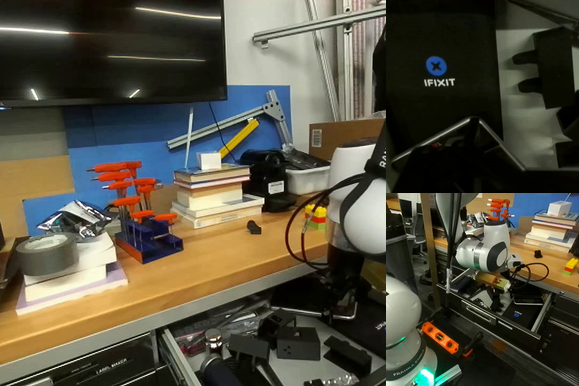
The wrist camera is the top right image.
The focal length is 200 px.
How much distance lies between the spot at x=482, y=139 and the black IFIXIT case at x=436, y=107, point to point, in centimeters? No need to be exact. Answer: 7 centimeters
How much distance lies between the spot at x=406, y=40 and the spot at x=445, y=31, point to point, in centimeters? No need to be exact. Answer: 4 centimeters
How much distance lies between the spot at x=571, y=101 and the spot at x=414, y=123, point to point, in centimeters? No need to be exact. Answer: 18 centimeters
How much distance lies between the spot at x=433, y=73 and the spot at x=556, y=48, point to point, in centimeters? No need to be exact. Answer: 12 centimeters
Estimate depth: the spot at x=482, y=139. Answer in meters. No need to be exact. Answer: 0.23 meters
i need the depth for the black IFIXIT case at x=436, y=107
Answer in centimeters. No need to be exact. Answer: 23 centimeters
